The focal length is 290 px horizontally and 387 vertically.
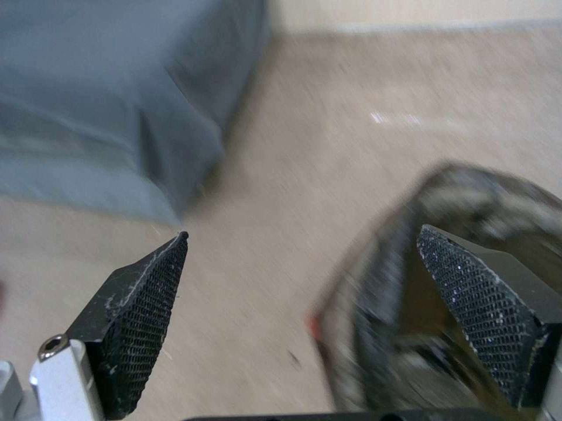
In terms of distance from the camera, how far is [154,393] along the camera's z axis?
19.11 inches

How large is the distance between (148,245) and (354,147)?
53.7 centimetres

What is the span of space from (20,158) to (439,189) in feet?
2.753

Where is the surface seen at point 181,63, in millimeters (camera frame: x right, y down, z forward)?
(-184, -207, 528)

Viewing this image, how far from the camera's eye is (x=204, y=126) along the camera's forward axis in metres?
0.558

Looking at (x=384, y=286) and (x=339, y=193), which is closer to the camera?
(x=384, y=286)

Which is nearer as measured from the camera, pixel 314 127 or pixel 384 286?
pixel 384 286

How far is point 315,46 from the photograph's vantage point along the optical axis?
1.024 metres

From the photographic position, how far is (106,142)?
1.690 feet

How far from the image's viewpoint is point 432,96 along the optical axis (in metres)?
0.803

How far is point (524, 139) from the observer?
672mm

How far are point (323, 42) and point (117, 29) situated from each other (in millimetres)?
709

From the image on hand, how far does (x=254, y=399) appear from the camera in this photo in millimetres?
454

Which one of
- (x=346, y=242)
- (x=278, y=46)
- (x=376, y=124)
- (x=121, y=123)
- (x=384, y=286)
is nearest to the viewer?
(x=384, y=286)

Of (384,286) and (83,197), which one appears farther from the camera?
(83,197)

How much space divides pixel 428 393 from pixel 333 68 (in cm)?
76.2

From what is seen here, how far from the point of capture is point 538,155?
0.642m

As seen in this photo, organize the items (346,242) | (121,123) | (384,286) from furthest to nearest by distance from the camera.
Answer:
(346,242)
(121,123)
(384,286)

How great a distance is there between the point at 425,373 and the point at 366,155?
40.9 cm

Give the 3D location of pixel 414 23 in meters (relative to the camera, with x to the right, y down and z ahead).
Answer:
(0.485, -0.512, 1.025)

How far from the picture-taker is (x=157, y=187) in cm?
61.2

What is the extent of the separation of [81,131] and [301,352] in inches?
19.17

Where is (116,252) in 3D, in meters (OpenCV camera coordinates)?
(-0.384, 0.071, 0.665)
